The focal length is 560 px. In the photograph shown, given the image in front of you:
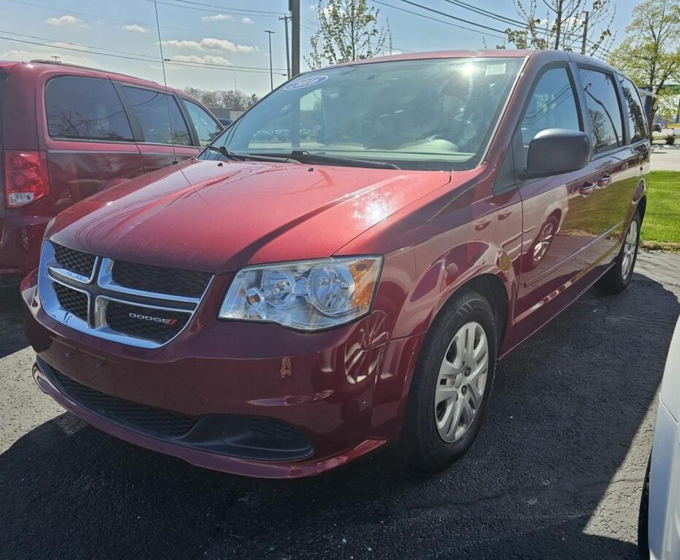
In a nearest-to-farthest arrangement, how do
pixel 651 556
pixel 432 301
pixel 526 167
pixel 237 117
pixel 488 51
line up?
pixel 651 556 < pixel 432 301 < pixel 526 167 < pixel 488 51 < pixel 237 117

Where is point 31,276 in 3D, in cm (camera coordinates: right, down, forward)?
(-144, -2, 261)

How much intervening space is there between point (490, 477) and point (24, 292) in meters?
2.22

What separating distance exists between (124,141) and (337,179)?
307 cm

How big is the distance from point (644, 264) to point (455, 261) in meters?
4.94

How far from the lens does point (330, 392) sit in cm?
179

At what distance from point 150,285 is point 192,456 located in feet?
1.96

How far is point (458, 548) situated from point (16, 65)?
419 centimetres

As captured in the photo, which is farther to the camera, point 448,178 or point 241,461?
point 448,178

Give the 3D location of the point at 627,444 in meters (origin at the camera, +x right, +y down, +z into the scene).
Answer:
(1.36, 0.78, 2.64)

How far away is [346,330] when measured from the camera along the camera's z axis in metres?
1.77

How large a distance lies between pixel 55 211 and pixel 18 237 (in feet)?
1.03

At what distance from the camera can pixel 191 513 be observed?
2121 millimetres

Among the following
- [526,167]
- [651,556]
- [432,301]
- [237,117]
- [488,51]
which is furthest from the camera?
[237,117]

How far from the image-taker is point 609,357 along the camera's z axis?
3.65 m

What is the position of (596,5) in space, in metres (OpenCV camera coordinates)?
(5.37, -5.75, 11.73)

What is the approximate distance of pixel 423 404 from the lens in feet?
6.79

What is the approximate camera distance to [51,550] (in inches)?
76.2

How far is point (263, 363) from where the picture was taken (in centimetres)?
175

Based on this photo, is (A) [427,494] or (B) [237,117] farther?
(B) [237,117]

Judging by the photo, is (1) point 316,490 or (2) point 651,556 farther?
(1) point 316,490

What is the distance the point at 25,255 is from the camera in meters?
3.83

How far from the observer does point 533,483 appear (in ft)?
7.66
